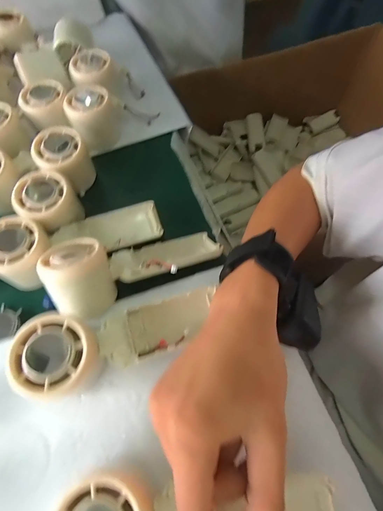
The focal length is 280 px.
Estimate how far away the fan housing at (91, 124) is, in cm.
35.0
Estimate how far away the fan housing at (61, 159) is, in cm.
32.0
